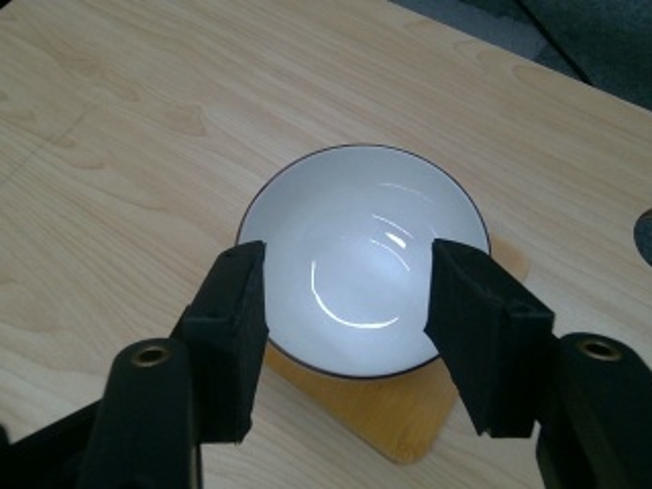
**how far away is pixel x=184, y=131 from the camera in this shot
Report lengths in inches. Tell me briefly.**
Pixel x=184, y=131 appears at a camera distance of 12.6 inches.

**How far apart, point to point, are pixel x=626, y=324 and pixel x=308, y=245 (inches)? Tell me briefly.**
Going straight from pixel x=626, y=324 to pixel x=308, y=245 covers 7.3 inches.

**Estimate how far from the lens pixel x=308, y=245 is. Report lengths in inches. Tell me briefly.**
The camera depth at pixel x=308, y=245 is 9.4 inches.

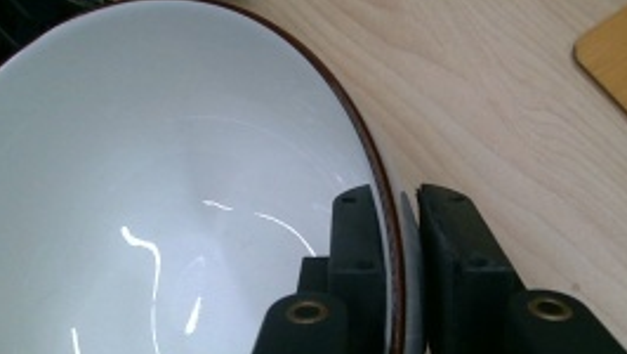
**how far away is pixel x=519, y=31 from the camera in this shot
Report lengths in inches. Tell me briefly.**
Pixel x=519, y=31 appears at a camera distance of 11.4 inches.

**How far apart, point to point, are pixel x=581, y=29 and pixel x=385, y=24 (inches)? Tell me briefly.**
Going straight from pixel x=581, y=29 to pixel x=385, y=24 covers 4.4 inches.

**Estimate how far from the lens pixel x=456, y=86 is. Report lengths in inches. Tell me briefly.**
The camera depth at pixel x=456, y=86 is 11.2 inches.

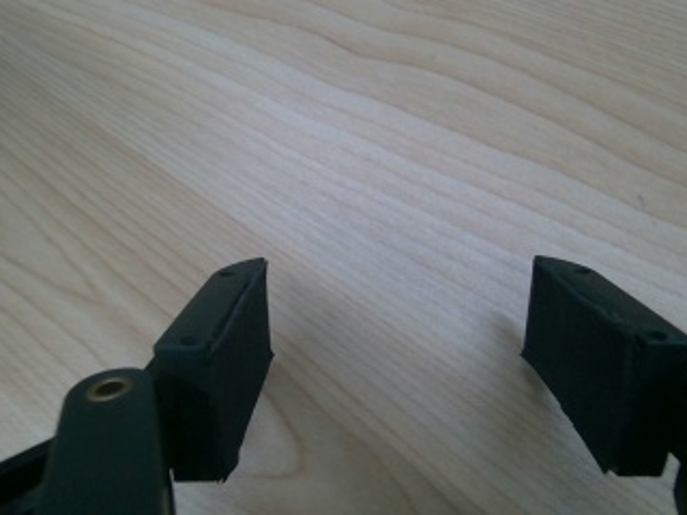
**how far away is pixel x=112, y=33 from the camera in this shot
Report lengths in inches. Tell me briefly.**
Pixel x=112, y=33 appears at a camera distance of 6.8 inches.

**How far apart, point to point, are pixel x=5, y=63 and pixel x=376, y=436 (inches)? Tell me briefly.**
Going straight from pixel x=5, y=63 to pixel x=376, y=436 covers 7.1 inches.

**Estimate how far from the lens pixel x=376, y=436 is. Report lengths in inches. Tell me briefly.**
The camera depth at pixel x=376, y=436 is 4.2 inches.

